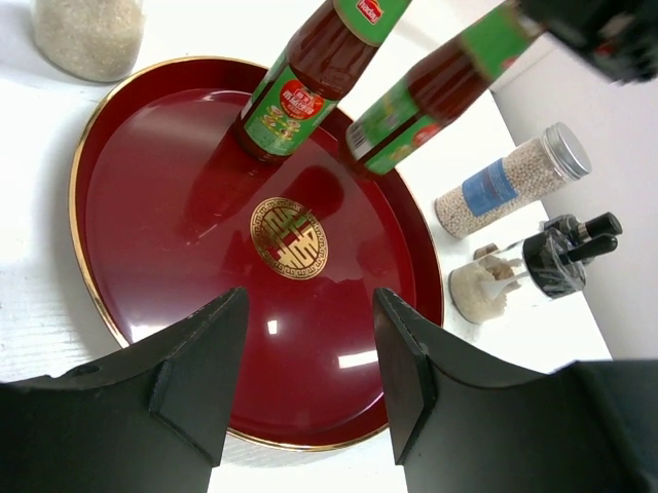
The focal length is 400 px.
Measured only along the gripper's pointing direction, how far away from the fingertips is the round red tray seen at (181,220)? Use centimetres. ~10.1 cm
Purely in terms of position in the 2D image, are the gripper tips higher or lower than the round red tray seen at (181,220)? lower
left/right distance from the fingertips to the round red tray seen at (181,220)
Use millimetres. left by 87 mm
